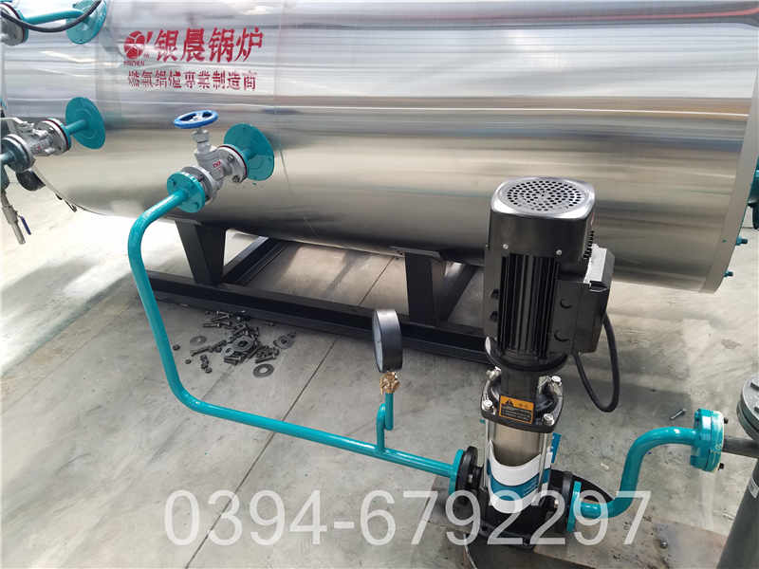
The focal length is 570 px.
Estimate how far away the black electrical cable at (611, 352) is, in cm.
106.2
